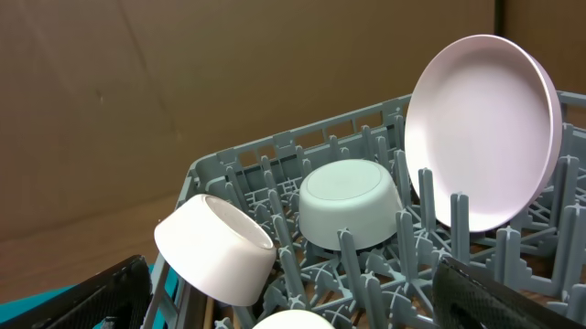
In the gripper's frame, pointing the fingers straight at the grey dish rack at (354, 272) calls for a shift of 57 millimetres to the right and 127 millimetres down.
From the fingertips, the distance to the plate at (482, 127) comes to 280 millimetres.
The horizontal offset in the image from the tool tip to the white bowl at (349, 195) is 55 millimetres to the right.
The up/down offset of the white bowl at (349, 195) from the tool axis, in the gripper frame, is 75 millimetres down.
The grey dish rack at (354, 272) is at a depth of 264 millimetres.
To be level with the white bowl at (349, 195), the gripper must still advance 176 millimetres.
